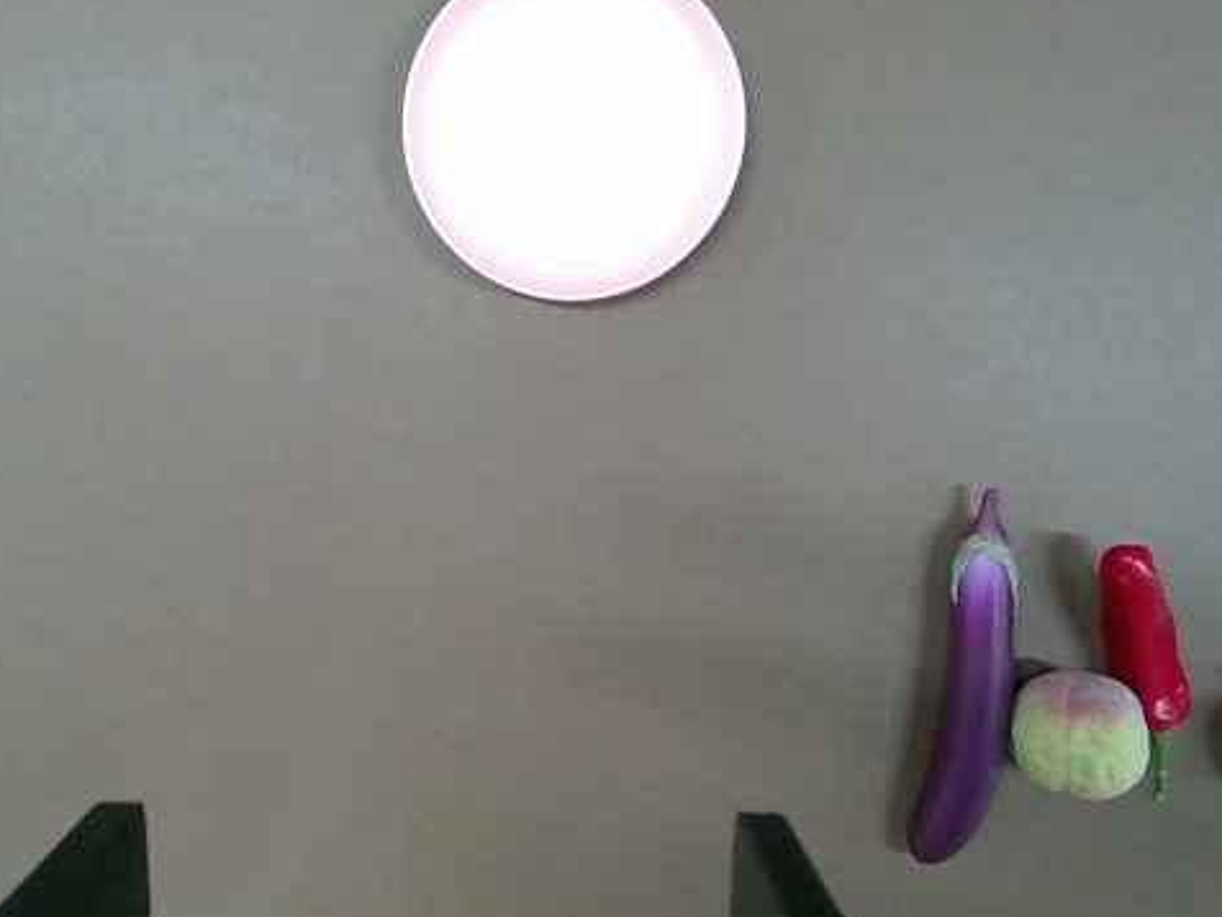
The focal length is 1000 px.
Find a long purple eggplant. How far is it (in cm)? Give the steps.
Location: (971, 684)
Edges: (945, 858), (1001, 526)
Apparent size = √((1001 − 945)² + (858 − 526)²) = 337 px
Real size ≈ 22.0 cm
Distance from the camera = focal length × real size / apparent size = 1000 × 22.0 / 337 = 65.3 cm
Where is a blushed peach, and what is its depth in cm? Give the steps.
Location: (1079, 733)
Edges: (1080, 671), (1080, 797)
Apparent size = 797 − 671 = 126 px
Real size ≈ 7.6 cm
Distance from the camera = focal length × real size / apparent size = 1000 × 7.6 / 126 = 60.3 cm
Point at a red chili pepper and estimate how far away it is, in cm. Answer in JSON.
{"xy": [1143, 638], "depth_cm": 61.0}
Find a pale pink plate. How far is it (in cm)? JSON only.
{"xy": [573, 119], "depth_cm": 58.2}
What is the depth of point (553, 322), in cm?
61.5
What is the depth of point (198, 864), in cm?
68.2
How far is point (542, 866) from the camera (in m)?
0.68
